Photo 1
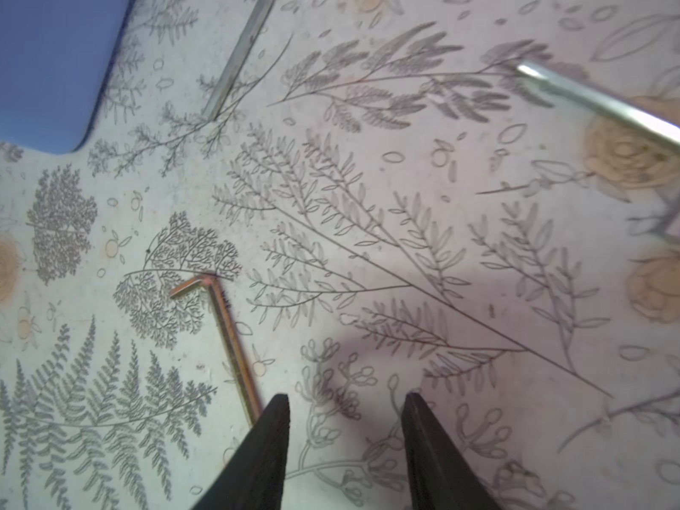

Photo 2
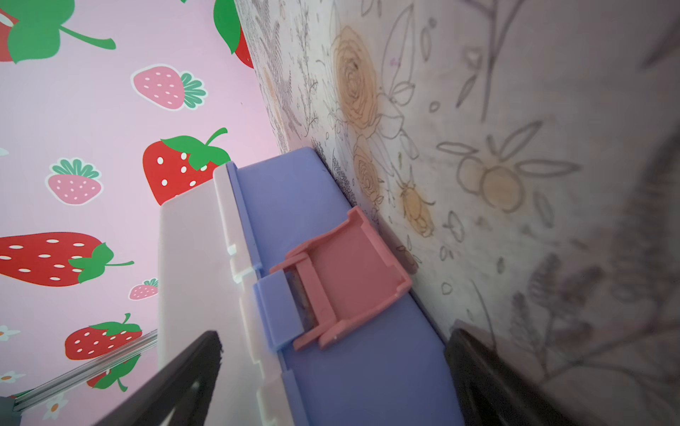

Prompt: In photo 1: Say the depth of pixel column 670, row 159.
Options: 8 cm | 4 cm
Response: 8 cm

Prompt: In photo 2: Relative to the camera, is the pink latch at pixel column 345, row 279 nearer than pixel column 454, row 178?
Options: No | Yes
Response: No

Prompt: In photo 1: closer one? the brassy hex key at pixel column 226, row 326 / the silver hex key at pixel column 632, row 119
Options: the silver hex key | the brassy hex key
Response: the silver hex key

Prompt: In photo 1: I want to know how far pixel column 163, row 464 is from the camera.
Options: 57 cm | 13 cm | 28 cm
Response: 13 cm

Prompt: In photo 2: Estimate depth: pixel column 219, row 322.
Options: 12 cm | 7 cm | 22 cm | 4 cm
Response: 12 cm

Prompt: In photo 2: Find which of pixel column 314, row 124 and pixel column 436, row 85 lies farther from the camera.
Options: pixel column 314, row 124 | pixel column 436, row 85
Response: pixel column 314, row 124

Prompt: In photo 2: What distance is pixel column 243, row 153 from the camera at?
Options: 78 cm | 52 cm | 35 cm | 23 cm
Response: 52 cm

